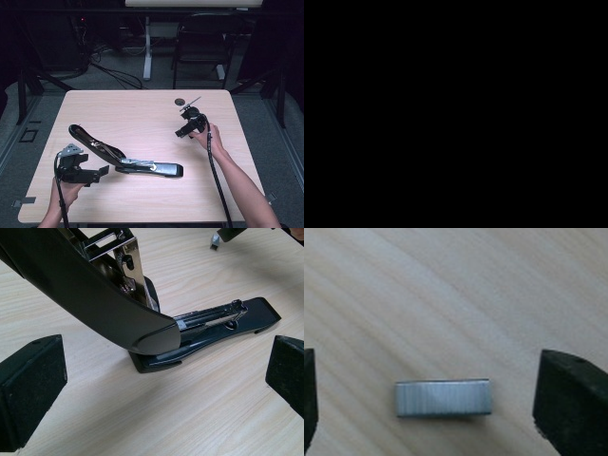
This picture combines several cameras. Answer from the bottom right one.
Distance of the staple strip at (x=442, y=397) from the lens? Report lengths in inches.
The depth is 5 inches.
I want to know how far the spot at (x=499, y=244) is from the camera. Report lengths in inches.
6 inches from the camera.
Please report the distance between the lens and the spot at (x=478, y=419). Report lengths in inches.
Depth: 5 inches.
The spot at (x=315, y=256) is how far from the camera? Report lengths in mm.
It's roughly 141 millimeters from the lens.
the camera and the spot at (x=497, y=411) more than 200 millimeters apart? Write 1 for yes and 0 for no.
0
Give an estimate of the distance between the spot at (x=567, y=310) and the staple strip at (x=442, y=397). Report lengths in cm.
Roughly 6 centimeters.
